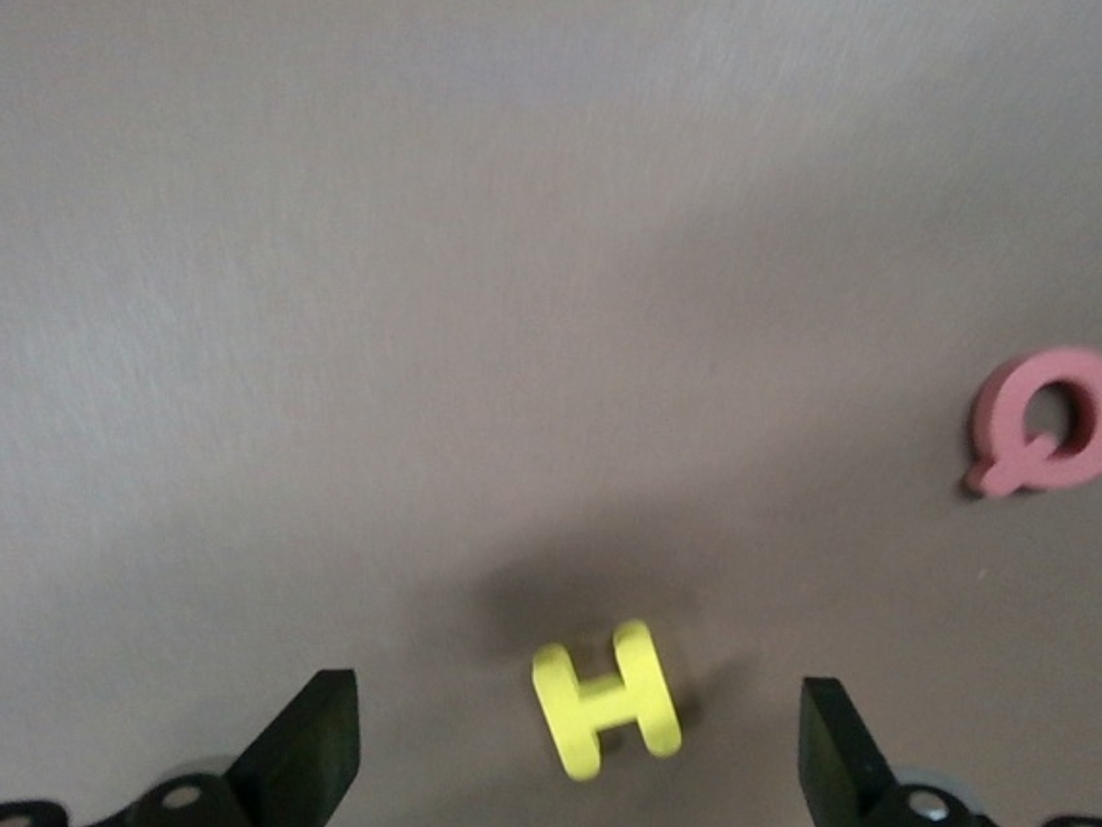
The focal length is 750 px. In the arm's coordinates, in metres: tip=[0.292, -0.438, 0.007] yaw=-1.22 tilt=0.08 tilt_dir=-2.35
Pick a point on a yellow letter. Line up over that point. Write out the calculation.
Yellow letter: pixel (579, 707)
Where the gripper would land: (580, 692)
Error right in the image ~ -0.001 m
Error up in the image ~ -0.004 m
Image right, in the arm's axes = (cos(yaw), sin(yaw)) = (cos(-1.22), sin(-1.22)) = (0.344, -0.939)
Image up, in the arm's axes = (-sin(yaw), cos(yaw)) = (0.939, 0.344)
Move = error right * image right + error up * image up = -0.001 * (0.344, -0.939) + (-0.004) * (0.939, 0.344) = (-0.004, 0.000) m
Target = tip + move = (0.292, -0.438) + (-0.004, 0.000) = (0.288, -0.438) m
Length of the move = sqrt((-0.004)**2 + 0.000**2) = 0.004 m
Lined up before moving (within 0.02 m)? 0.004 < 0.02, so yes
